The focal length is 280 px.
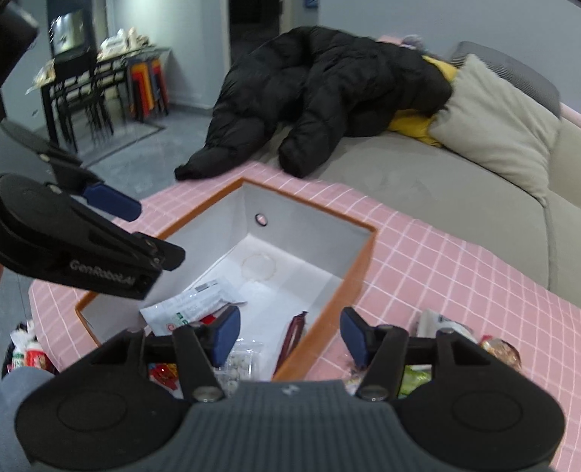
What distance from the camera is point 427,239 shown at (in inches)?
18.88

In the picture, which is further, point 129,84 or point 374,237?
point 129,84

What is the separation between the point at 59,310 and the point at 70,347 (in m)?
0.088

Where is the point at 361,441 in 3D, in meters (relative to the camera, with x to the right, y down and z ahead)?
(0.013, 0.037, 0.040)

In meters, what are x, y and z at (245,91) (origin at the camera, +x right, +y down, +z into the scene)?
(-0.115, -0.368, 0.651)

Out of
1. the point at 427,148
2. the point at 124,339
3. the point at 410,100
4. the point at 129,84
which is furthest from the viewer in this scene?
the point at 129,84

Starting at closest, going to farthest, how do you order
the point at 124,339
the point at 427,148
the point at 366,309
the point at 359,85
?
the point at 124,339 < the point at 366,309 < the point at 359,85 < the point at 427,148

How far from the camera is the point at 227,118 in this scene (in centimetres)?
66.6

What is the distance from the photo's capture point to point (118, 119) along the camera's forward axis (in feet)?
7.902

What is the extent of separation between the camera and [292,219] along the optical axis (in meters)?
0.400

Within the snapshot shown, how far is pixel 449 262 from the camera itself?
439 mm

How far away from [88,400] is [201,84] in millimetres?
2430

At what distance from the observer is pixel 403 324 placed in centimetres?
35.5

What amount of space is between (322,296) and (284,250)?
4.05 inches

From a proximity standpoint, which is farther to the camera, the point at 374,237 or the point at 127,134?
the point at 127,134

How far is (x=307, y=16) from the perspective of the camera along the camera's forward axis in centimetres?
208.3

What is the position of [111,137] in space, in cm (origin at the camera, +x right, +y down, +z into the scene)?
(-158.8, -89.5, 205.4)

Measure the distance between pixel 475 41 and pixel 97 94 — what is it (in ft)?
9.518

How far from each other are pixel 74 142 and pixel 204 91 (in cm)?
128.0

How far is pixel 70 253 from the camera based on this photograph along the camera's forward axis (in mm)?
73

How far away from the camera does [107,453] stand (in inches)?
1.23

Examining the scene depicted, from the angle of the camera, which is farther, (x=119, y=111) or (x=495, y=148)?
(x=119, y=111)

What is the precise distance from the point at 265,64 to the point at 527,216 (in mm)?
841
